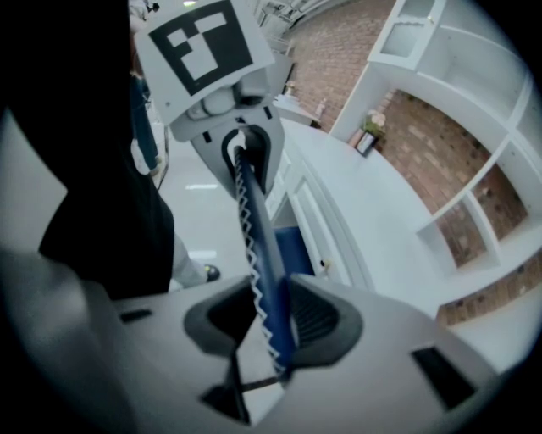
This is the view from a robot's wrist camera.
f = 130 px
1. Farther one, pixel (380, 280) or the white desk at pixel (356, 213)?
Looks like the white desk at pixel (356, 213).
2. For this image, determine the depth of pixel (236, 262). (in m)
Around 0.836 meters.
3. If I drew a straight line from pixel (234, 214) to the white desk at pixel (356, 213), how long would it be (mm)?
My estimate is 945 millimeters.
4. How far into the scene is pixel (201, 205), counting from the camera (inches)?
That's 39.2 inches.
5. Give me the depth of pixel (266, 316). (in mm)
Somewhere near 71 millimeters.
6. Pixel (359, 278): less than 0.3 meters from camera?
yes
